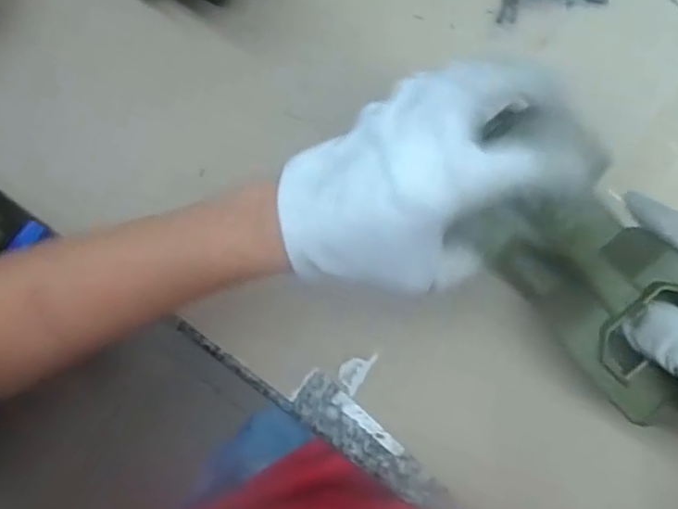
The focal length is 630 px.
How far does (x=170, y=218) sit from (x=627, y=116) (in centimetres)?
30.7

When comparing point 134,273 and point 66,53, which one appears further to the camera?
point 66,53

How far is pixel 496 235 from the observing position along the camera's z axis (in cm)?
31.2

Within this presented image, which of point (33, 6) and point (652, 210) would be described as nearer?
point (652, 210)

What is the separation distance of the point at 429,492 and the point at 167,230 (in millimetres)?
216

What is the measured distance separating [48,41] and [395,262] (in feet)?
1.146

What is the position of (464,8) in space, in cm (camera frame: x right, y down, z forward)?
(9.2, -17.8, 44.4)

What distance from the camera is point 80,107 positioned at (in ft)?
1.612

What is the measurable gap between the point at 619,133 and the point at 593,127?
0.018 m

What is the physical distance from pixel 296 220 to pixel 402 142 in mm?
64

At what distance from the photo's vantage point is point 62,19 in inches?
19.18

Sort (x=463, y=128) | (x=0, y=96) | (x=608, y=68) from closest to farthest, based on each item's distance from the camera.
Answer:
(x=463, y=128)
(x=608, y=68)
(x=0, y=96)

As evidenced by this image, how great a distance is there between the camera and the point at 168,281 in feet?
1.078

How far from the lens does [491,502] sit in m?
0.446

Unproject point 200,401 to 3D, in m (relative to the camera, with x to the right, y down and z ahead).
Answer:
(-0.220, 0.236, 1.049)

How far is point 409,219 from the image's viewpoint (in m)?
0.286

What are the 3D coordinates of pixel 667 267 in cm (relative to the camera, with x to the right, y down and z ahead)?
(16.7, 0.6, 30.8)

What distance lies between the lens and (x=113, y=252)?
31.9 cm

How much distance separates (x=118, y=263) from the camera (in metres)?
0.320

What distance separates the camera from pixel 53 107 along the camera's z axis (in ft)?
1.598

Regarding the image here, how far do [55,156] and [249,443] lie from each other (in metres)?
0.269

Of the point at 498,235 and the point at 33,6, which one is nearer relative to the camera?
the point at 498,235

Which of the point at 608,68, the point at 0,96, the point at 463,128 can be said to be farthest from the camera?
the point at 0,96
